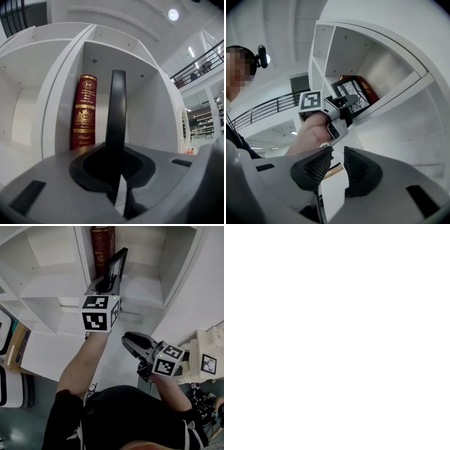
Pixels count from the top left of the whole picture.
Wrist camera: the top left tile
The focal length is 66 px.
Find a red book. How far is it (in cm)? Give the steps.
Location: (85, 111)
Edges: (73, 112), (95, 112)
Span in pixels = 95 - 73 = 22 px
Real span ≈ 4.3 cm
Depth = focal length * real span / span in pixels = 66 * 4.3 / 22 = 12.9 cm
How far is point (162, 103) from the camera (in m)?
0.185
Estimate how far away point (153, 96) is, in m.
0.221
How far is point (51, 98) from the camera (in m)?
0.062
